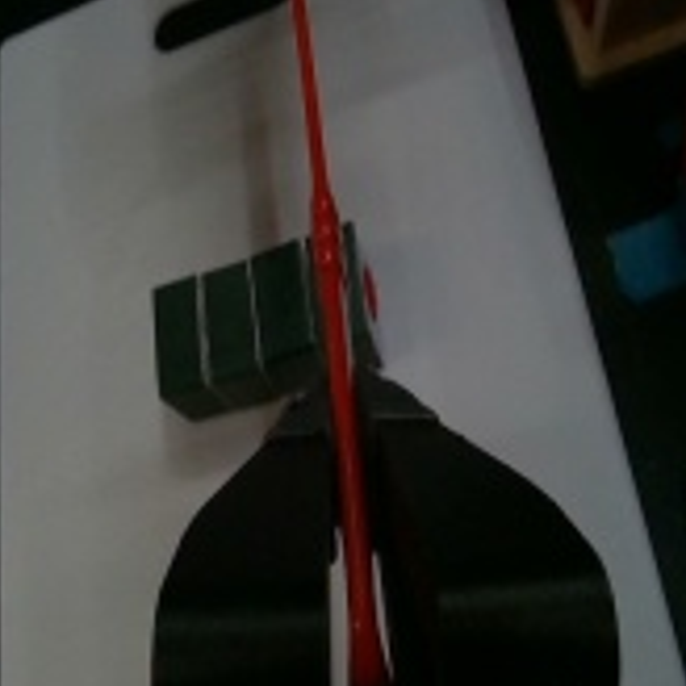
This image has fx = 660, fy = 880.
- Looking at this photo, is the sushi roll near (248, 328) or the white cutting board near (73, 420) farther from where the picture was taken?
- The white cutting board, it's more distant.
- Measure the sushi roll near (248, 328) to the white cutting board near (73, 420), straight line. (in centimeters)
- They're about 10.4 centimeters apart.
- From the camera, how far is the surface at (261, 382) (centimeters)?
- 25.8 centimeters from the camera.
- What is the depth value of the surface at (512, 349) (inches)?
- Looks like 10.5 inches.
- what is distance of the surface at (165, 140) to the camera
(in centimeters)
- Depth: 32.5 centimeters.
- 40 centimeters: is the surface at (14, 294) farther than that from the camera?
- no
